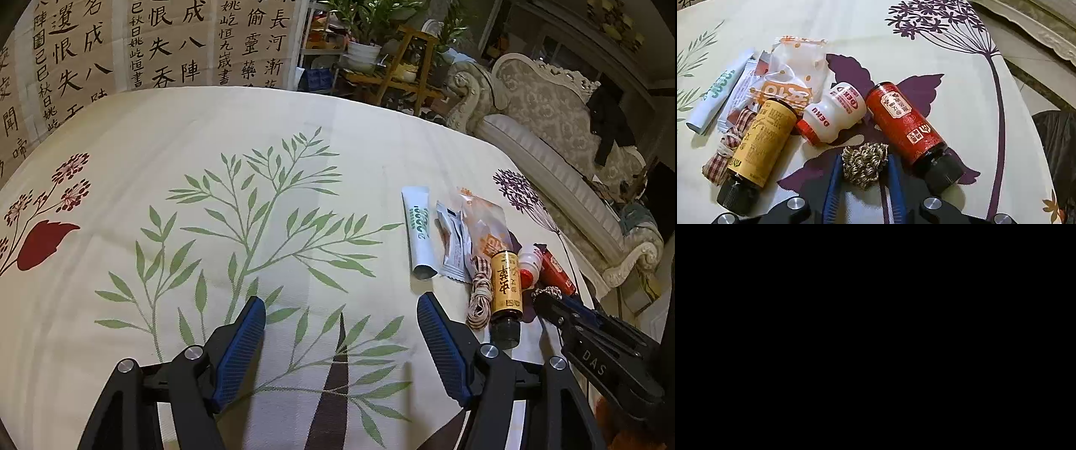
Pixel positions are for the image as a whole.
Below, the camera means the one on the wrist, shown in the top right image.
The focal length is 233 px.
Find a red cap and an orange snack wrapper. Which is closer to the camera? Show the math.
Red cap: pixel (807, 132), depth ≈ 12.7 cm
Orange snack wrapper: pixel (794, 71), depth ≈ 16.0 cm
Compare the depths: 12.7 < 16.0
Closer: red cap
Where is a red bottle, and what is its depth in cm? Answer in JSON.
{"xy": [908, 125], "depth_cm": 12.0}
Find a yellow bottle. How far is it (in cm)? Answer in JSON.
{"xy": [763, 142], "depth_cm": 11.8}
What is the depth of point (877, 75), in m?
0.175
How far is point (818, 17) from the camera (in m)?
0.239
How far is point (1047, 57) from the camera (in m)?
1.111
